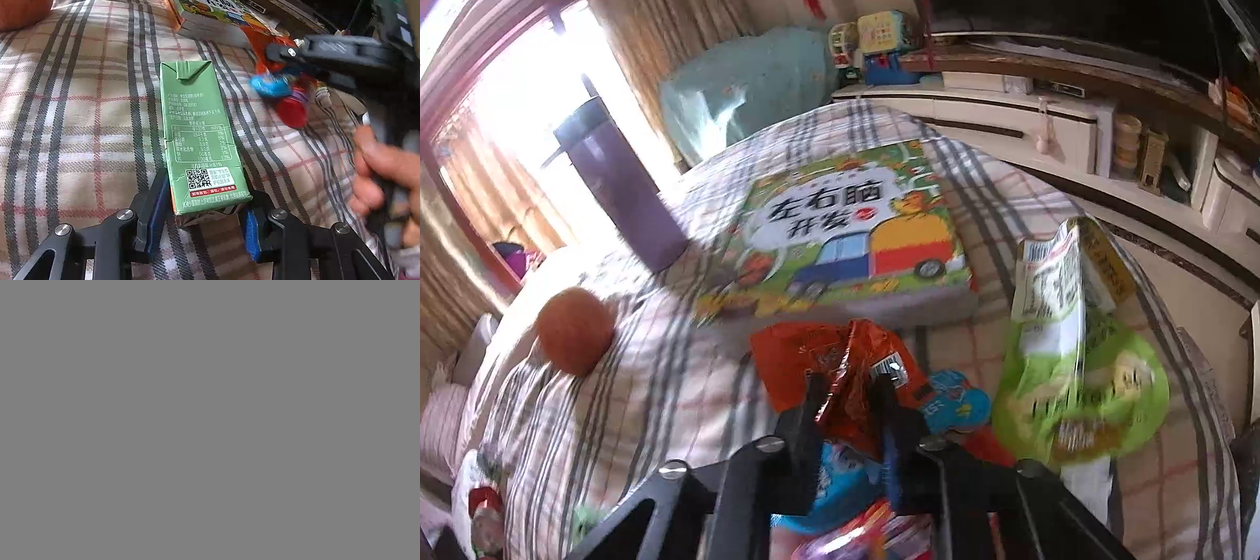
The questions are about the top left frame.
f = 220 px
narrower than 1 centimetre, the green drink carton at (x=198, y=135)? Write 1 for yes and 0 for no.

0

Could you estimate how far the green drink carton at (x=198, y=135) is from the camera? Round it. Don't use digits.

ten centimetres

